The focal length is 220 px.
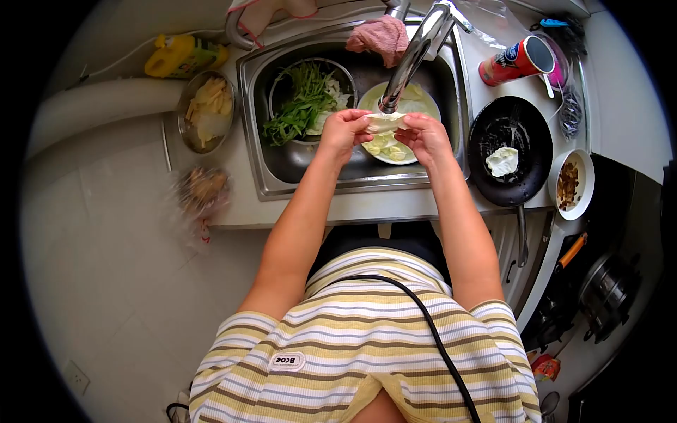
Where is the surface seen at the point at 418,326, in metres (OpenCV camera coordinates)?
(0.076, 0.121, 0.205)

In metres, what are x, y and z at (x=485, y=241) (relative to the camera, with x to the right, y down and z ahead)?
(0.217, 0.041, 0.293)

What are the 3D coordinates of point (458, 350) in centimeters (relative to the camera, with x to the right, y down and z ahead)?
(10.9, 13.4, 16.3)

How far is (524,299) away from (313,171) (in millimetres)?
885

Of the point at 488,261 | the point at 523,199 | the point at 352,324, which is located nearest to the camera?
the point at 352,324

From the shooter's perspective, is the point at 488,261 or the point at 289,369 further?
the point at 488,261

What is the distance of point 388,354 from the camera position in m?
0.175

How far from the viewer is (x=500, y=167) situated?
422 mm

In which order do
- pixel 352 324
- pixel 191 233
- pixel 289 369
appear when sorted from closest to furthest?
pixel 289 369 → pixel 352 324 → pixel 191 233

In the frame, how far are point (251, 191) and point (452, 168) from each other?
52.3 centimetres

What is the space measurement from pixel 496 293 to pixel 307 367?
286 mm

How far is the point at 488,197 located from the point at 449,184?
236 millimetres

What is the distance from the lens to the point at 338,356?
0.589 ft

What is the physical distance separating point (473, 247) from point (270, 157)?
0.557 meters

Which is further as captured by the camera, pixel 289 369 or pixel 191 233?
pixel 191 233

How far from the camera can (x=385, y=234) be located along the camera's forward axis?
796mm

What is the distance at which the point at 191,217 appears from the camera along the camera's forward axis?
0.460 meters

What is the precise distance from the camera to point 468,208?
30.9cm

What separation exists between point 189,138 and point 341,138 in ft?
1.641

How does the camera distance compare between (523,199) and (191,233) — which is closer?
(523,199)

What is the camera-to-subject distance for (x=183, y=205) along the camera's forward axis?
46.2 centimetres

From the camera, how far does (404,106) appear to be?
50.5 centimetres

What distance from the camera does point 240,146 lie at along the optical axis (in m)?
0.531
